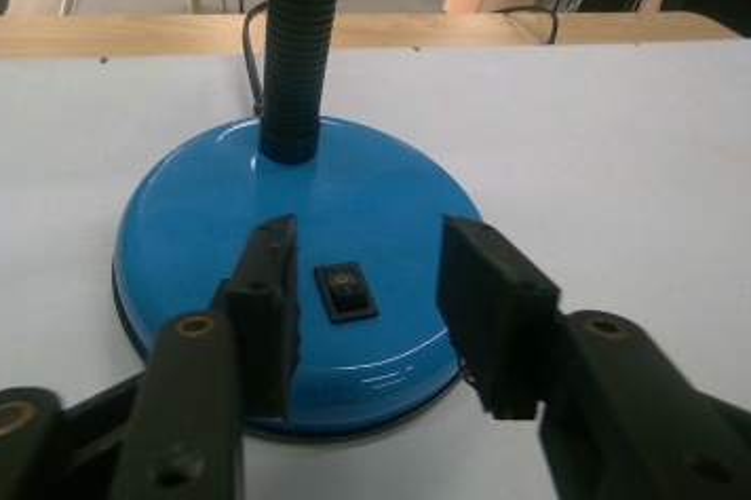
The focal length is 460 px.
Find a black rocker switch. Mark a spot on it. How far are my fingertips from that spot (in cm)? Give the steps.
Where the fingertips would meet: at (361, 277), depth ≈ 11.4 cm
Black rocker switch: at (349, 300), depth ≈ 14.1 cm
Ahead = object depth − fingertip depth = 14.1 − 11.4 = 2.7 cm
Right of the fingertips ≈ -0.2 cm
Down from the fingertips ≈ 0.9 cm
Straight-line distance = √(ahead² + right² + down²) = √(2.7² + (-0.2)² + 0.9²) = 2.9 cm
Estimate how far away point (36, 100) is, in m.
0.231
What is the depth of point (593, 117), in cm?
28.6
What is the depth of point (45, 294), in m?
0.161
